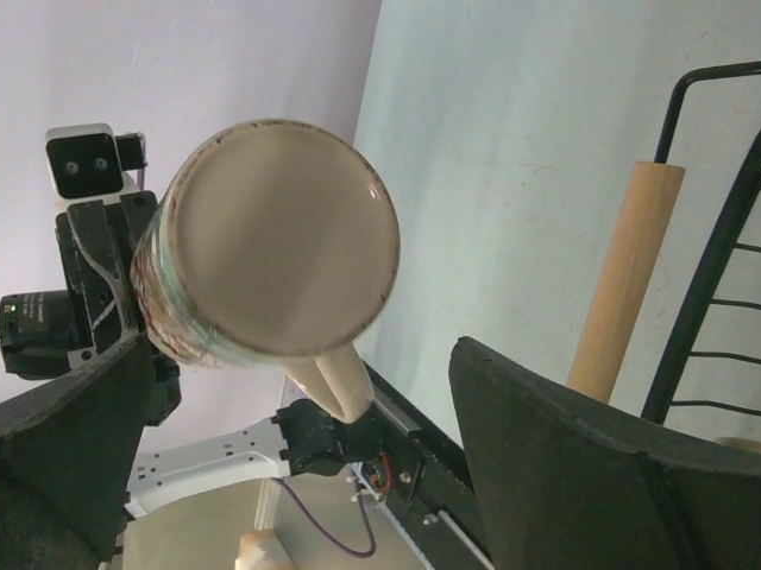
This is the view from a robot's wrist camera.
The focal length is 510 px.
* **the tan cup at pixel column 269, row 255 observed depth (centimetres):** 14.8
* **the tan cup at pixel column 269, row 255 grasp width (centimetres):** 7.2
